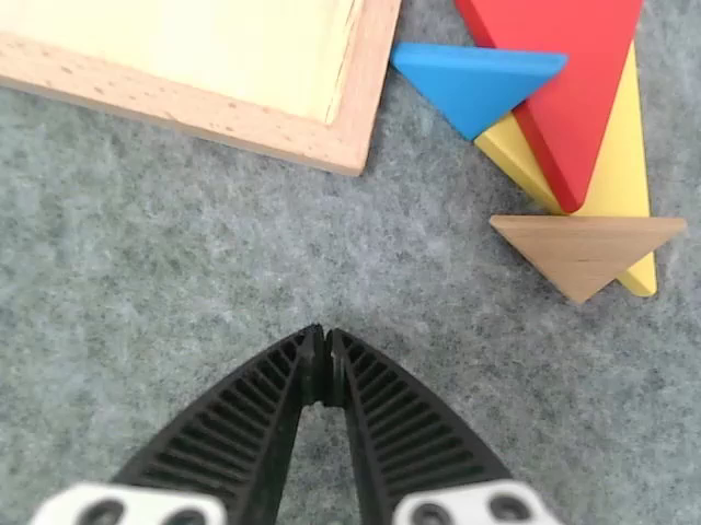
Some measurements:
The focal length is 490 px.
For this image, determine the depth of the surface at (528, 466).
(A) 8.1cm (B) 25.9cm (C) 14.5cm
C
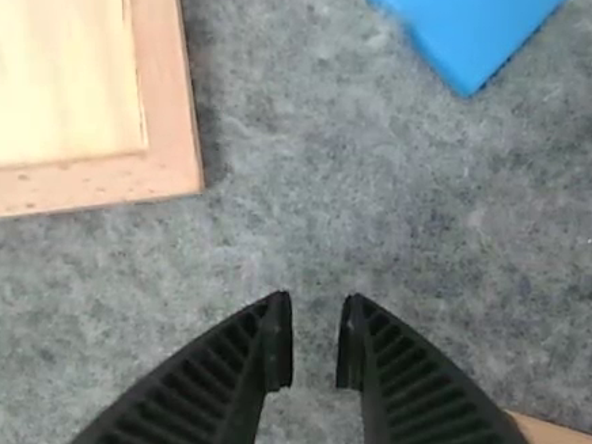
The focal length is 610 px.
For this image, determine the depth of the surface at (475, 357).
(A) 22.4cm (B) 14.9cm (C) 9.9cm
B
